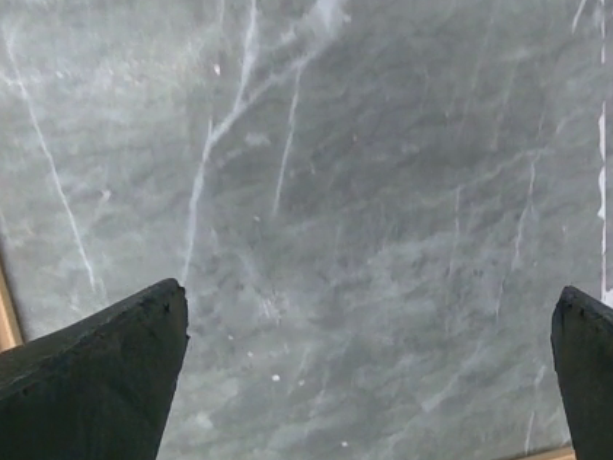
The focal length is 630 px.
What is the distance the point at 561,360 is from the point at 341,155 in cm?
13.5

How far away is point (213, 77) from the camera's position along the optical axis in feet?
0.78

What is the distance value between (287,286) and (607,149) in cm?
14.8

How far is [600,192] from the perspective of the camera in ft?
0.85

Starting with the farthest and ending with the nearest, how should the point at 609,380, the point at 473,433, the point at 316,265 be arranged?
the point at 473,433
the point at 316,265
the point at 609,380

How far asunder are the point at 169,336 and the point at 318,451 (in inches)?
6.19

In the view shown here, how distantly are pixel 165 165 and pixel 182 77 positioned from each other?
0.108ft

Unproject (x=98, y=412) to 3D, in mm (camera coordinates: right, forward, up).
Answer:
(-34, 110, -30)

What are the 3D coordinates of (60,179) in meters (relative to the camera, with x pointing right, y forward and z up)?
(-0.089, 0.243, 0.018)

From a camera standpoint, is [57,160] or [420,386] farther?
[420,386]

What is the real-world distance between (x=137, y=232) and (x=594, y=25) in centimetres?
20.0

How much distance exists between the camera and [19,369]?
97 millimetres

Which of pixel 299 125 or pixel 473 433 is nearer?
pixel 299 125

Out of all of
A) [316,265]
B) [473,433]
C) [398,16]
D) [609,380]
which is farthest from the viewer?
[473,433]

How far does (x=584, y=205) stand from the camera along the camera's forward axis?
0.26m

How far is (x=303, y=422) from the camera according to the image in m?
0.27

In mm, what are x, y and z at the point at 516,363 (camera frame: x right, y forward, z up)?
(95, 275, -60)

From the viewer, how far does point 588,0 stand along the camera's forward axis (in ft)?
0.79

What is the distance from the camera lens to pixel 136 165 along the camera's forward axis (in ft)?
0.80

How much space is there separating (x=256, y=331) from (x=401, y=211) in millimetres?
76

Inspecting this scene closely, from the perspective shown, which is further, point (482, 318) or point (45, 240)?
point (482, 318)

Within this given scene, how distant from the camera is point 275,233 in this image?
0.832 feet

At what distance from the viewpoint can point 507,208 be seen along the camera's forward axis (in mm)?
258
